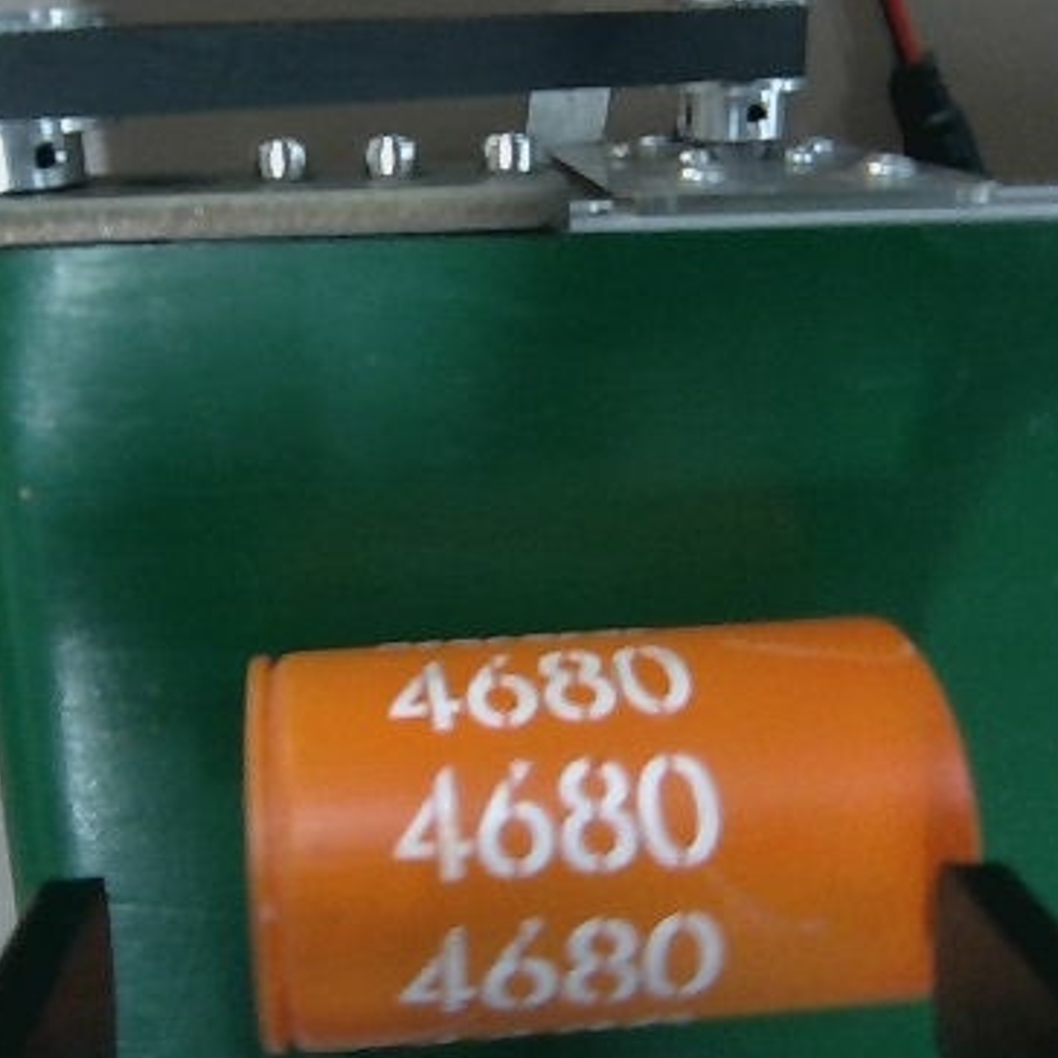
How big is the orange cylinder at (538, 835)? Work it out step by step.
Real size ≈ 8.5 cm
Edge pixels: (250, 855), (975, 806)
Size in pixels = √((975 − 250)² + (855 − 806)²) = 727 px
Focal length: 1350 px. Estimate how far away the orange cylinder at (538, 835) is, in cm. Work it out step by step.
Depth = focal length × real size ÷ size in pixels = 1350 × 8.5 ÷ 727 = 15.8 cm
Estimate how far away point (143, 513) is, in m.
0.185
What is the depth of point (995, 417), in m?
0.182
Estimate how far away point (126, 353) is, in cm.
18.0
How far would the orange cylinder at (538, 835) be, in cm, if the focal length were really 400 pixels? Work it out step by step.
Depth = focal length × real size ÷ size in pixels = 400 × 8.5 ÷ 727 = 4.7 cm
